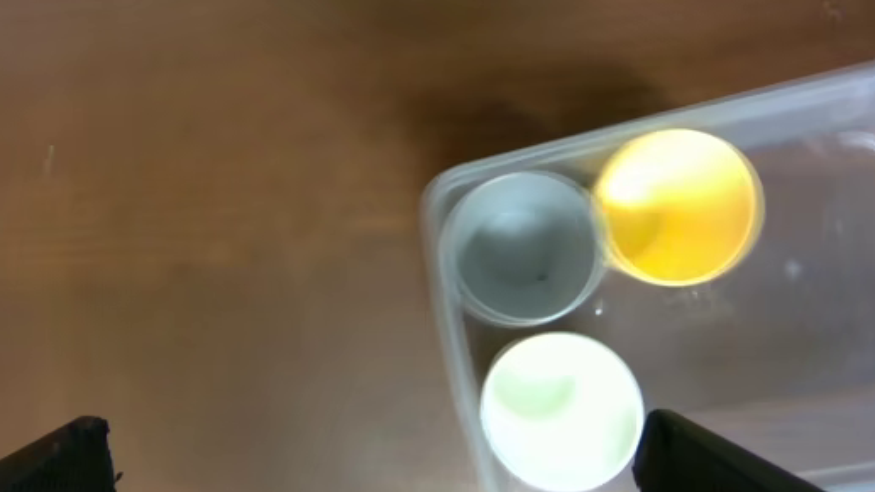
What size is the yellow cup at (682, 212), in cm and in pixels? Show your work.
Actual size ≈ 7.7 cm
Edge pixels: (664, 130), (698, 281)
Size in pixels = √((698 − 664)² + (281 − 130)²) = 155 px
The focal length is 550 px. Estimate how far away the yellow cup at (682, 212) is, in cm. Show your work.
Distance = focal length × actual size / size in pixels = 550 × 7.7 / 155 = 27.3 cm
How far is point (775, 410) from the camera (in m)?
0.341
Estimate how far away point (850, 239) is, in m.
0.340
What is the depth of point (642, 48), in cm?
36.1
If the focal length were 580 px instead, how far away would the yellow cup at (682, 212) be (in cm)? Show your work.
Distance = focal length × actual size / size in pixels = 580 × 7.7 / 155 = 28.8 cm
